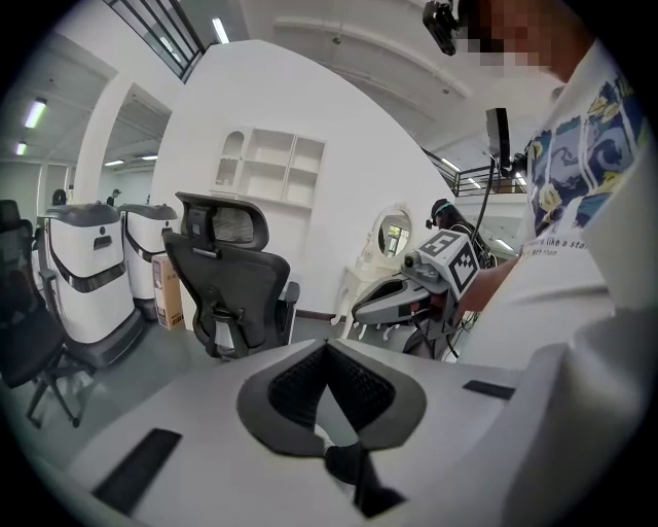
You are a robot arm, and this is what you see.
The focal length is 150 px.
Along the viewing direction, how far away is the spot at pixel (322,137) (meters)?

About 1.34 m

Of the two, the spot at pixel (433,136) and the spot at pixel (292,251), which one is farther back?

The spot at pixel (433,136)

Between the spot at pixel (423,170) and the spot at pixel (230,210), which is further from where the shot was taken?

The spot at pixel (423,170)

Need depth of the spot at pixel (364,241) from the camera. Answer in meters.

About 1.69 m

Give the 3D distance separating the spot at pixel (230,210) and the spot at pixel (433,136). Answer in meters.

About 6.37 m

